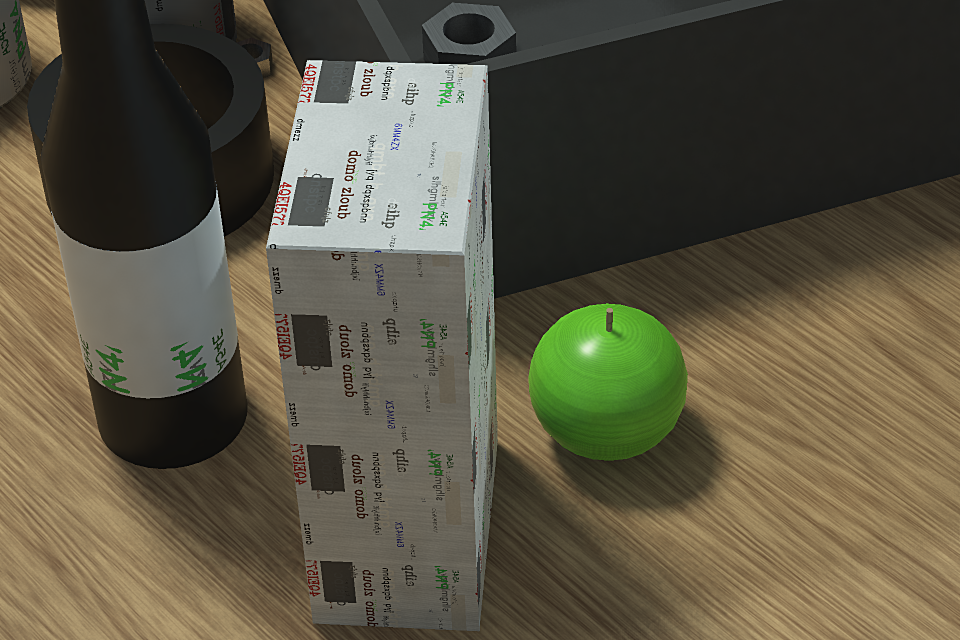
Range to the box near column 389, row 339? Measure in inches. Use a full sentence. The camera sees the box near column 389, row 339 at a depth of 27.2 inches.
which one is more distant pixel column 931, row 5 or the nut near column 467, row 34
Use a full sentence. Comparing the nut near column 467, row 34 and pixel column 931, row 5, the more distant object is the nut near column 467, row 34.
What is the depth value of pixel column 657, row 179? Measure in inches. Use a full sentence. The range from the camera to pixel column 657, row 179 is 35.6 inches.
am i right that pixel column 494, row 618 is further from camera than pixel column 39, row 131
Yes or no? No.
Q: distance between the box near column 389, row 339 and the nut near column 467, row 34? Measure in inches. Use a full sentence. The nut near column 467, row 34 lies at a distance from the box near column 389, row 339 of about 14.6 inches.
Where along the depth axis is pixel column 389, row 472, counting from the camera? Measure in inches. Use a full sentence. From the viewpoint of this photo, pixel column 389, row 472 is 28.9 inches away.
